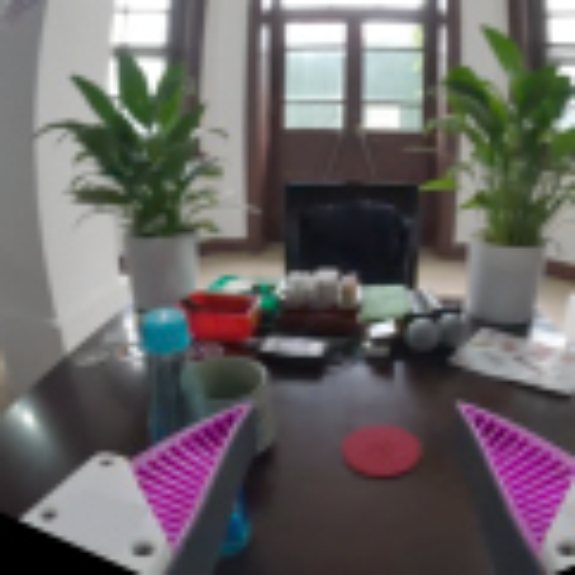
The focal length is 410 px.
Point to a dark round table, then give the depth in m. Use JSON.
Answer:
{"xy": [339, 534], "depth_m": 0.341}

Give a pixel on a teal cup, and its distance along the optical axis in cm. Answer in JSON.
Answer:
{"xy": [163, 335], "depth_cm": 25.6}

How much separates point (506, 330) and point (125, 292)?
165.5 centimetres

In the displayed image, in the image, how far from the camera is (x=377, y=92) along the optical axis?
3.416 metres

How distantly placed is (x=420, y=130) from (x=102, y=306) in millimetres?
3102

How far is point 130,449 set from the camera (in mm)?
452

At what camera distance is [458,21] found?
2.744 metres

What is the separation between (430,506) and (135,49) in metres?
3.830

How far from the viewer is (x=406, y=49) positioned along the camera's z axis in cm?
320.2

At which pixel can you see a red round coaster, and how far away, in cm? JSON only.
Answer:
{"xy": [382, 453], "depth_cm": 44.1}

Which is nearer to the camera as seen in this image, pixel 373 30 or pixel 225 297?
pixel 225 297

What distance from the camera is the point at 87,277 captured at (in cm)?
157.3

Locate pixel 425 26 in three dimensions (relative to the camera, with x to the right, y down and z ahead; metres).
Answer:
(1.174, -2.339, 3.039)

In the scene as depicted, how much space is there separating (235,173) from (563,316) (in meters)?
2.940

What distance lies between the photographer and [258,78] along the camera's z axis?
3261mm

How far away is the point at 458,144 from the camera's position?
317.9 centimetres

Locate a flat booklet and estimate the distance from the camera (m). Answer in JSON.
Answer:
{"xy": [529, 358], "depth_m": 0.595}

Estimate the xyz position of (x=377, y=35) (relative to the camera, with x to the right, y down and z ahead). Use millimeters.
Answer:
(757, -2272, 3198)

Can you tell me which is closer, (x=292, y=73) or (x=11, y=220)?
(x=11, y=220)

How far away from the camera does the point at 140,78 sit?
0.676 metres

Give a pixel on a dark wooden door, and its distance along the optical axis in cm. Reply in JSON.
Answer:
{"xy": [354, 73], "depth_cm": 336.2}

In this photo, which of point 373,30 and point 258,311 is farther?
point 373,30
